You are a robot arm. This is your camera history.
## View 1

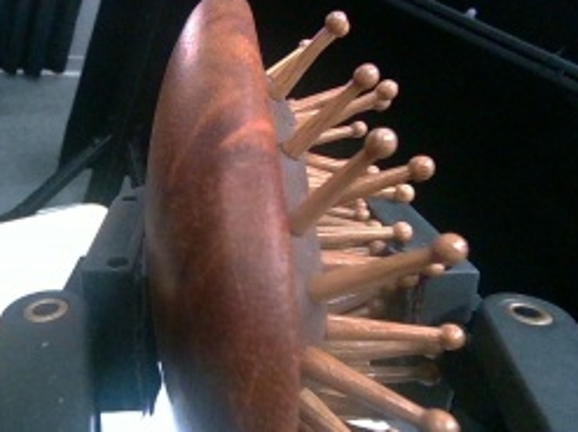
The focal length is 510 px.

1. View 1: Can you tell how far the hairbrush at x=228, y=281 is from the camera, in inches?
2.4 inches.
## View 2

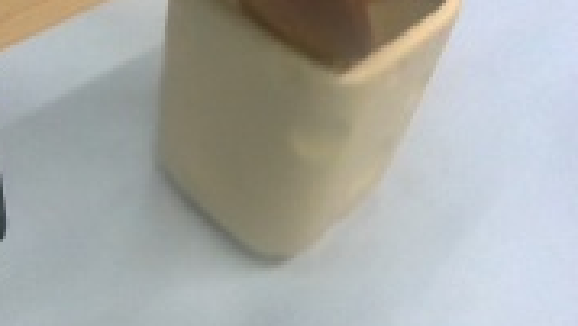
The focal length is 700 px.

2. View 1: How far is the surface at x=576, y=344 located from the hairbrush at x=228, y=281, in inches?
1.9 inches.
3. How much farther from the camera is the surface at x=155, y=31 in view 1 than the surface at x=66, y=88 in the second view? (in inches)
38.4 inches.
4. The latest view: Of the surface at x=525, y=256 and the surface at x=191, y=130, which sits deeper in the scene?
The surface at x=525, y=256.
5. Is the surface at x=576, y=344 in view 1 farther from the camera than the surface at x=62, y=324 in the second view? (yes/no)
No.
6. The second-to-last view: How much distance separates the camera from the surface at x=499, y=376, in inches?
2.9 inches.
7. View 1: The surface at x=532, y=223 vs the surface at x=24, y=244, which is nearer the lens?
The surface at x=24, y=244.
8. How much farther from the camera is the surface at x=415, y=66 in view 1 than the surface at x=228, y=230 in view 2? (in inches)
31.6 inches.
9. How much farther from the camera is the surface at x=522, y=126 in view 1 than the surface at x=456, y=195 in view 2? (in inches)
27.7 inches.
